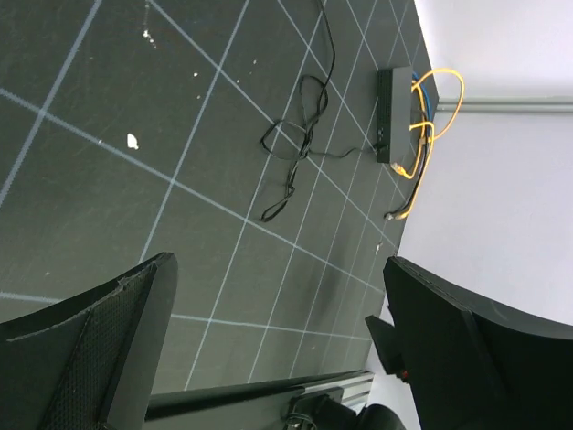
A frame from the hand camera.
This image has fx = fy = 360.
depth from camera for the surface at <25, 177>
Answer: Looks like 21.0 cm.
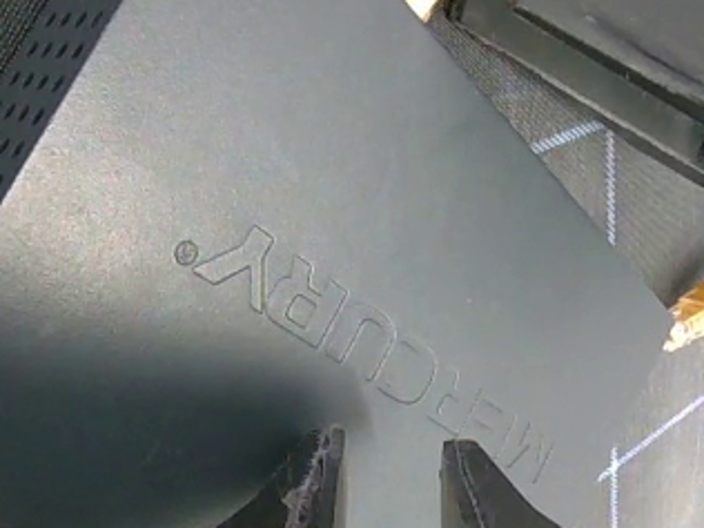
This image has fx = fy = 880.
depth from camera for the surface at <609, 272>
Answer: Looks like 19.5 cm.
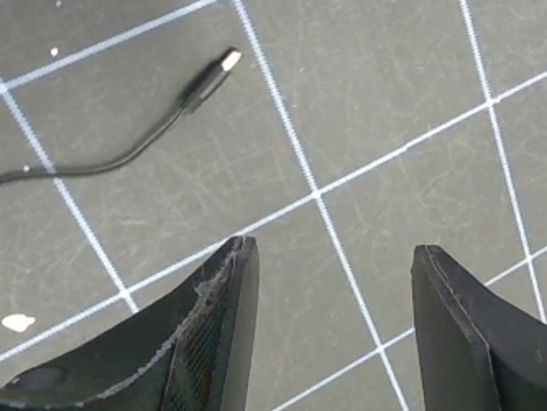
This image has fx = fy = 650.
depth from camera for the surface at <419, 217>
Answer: Looks like 35.4 cm.
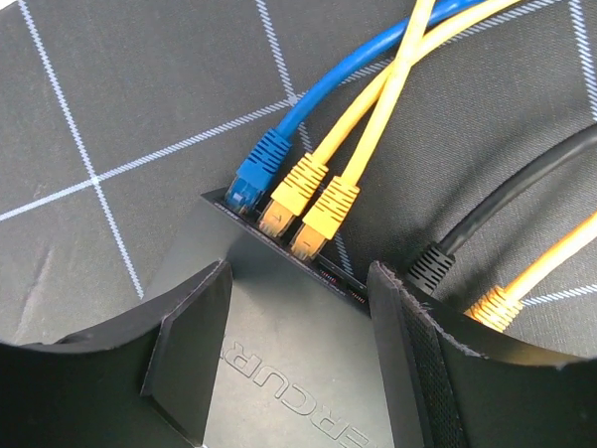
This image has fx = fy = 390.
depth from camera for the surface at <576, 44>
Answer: Looks like 13.3 cm.
